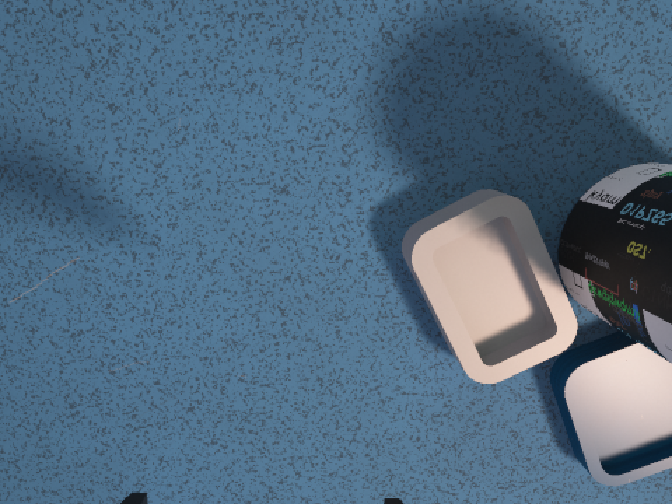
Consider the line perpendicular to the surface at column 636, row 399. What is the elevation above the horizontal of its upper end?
approximately 90 deg
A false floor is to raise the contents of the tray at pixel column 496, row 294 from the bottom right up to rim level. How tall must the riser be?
approximately 1.0 cm
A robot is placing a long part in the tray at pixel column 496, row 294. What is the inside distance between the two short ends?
approximately 6.3 cm
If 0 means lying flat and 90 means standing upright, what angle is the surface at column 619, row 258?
approximately 90 deg
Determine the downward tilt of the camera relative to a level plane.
approximately 74 deg
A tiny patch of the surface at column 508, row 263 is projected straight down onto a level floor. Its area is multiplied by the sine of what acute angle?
approximately 90 deg
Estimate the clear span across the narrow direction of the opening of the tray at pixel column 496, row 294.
approximately 3.6 cm
